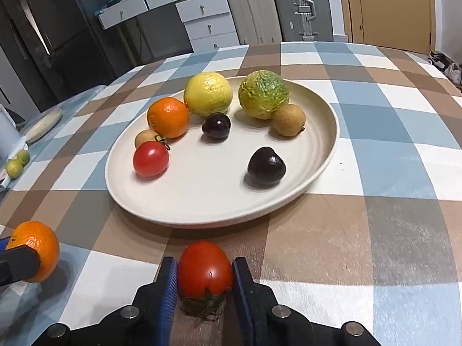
Prompt: After rotating this photo by 180 degrees, is the dark plum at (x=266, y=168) to the left or right of the red tomato at (x=151, y=159)?
A) right B) left
Response: B

Prompt: Suppose the picture is mirrored top-to-bottom. Is the dark plum then to the right or left of the red tomato at (x=151, y=159)?
A) left B) right
Response: B

